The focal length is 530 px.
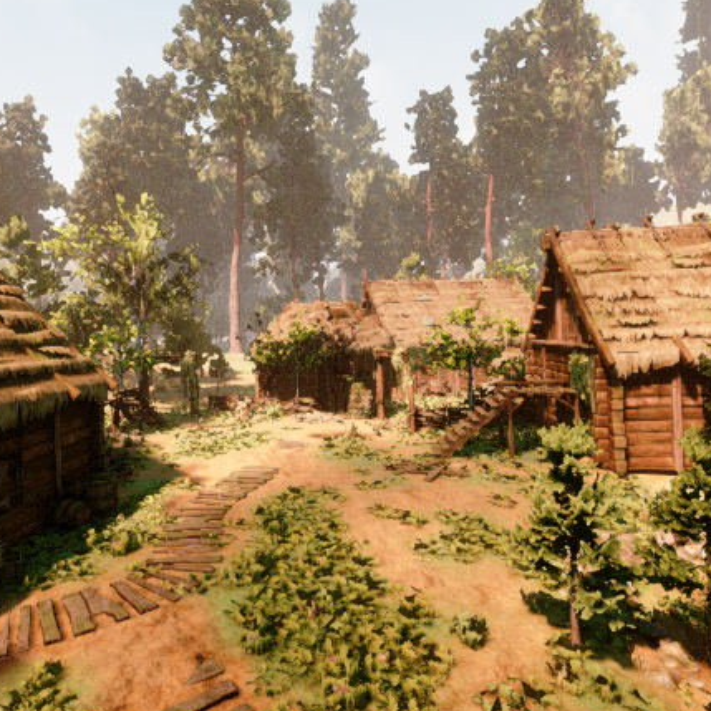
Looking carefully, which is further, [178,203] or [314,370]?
[178,203]

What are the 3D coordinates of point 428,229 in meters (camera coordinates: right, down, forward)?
(10.14, -18.44, 78.33)

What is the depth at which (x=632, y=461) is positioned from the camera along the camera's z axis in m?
17.4

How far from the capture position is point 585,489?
869 cm

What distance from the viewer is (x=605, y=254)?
19.8 m

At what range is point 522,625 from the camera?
10.0 metres

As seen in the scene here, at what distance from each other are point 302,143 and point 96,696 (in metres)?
69.9

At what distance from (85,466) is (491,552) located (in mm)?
11202

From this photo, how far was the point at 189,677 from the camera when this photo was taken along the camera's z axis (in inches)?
310

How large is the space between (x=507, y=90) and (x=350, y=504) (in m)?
73.0

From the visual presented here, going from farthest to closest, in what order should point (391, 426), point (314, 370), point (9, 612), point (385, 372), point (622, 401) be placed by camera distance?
point (385, 372) → point (314, 370) → point (391, 426) → point (622, 401) → point (9, 612)

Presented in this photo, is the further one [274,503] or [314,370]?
[314,370]

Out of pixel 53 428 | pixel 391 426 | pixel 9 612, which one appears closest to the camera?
pixel 9 612

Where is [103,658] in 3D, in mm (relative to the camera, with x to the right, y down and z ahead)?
(-3814, 4552, 7750)

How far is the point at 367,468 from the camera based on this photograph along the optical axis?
60.1 feet

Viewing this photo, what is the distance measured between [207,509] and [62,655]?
6.45m

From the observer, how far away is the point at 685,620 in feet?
36.6

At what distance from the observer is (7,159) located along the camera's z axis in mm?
55738

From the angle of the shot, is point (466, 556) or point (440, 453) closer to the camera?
point (466, 556)

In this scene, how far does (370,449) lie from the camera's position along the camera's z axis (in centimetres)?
2020

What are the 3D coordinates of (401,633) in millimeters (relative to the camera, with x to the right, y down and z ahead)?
(720, 4720, 9378)

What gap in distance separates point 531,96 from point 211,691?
80.3 metres

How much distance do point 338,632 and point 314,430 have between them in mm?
15547
